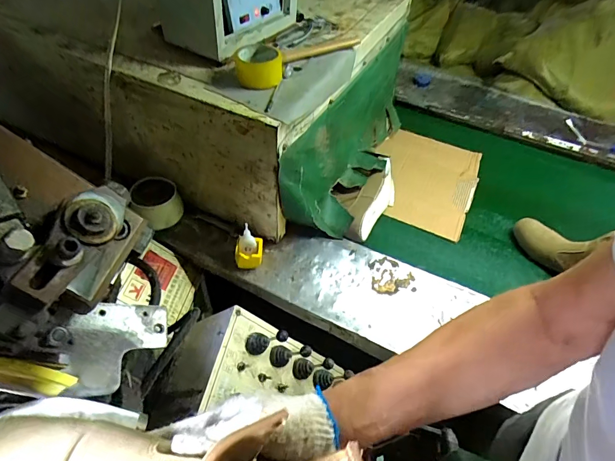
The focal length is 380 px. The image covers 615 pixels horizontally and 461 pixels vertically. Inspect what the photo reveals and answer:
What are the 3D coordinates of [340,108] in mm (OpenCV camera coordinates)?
(81, -298, 922)

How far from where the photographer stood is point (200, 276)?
3.124 ft

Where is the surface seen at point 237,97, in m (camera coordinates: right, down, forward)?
(-0.138, -0.263, 0.747)

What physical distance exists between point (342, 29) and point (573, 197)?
0.913 metres

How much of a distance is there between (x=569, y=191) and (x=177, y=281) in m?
1.250

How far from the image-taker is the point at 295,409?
0.323 m

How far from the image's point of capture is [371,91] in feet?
3.710

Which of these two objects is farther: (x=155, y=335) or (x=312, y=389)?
(x=312, y=389)

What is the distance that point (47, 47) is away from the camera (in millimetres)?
839

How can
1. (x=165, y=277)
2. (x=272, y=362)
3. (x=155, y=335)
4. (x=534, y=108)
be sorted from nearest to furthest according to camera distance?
(x=155, y=335), (x=272, y=362), (x=165, y=277), (x=534, y=108)

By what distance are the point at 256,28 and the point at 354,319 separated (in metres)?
0.713

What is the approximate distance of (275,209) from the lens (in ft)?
2.774

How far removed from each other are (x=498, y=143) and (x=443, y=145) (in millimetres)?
185

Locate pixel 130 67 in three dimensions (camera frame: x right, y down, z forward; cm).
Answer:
(-37.5, -34.5, 80.0)

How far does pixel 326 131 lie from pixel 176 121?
0.348 m

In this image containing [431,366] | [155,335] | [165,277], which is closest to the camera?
[431,366]

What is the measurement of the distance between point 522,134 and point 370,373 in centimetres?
125.6

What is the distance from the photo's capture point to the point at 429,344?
1.241 feet

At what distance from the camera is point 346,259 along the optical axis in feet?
3.024

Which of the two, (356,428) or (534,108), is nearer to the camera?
(356,428)

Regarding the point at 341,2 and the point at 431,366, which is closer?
the point at 431,366

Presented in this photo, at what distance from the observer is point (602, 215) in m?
1.182

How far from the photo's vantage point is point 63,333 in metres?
0.283
